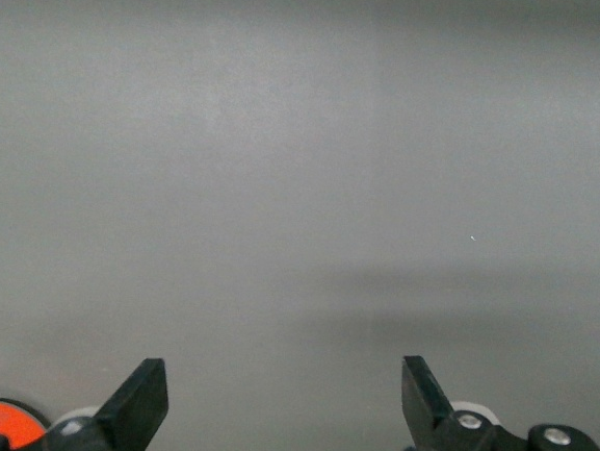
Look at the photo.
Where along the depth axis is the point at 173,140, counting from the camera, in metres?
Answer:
Close to 0.538 metres.
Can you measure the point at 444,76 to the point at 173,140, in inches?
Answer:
14.3 inches
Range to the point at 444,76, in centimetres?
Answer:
About 51.4 centimetres from the camera.
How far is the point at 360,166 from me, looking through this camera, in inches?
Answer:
21.0 inches from the camera.
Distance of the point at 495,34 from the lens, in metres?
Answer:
Approximately 0.505 metres.
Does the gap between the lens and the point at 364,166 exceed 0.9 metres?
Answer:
Nope.
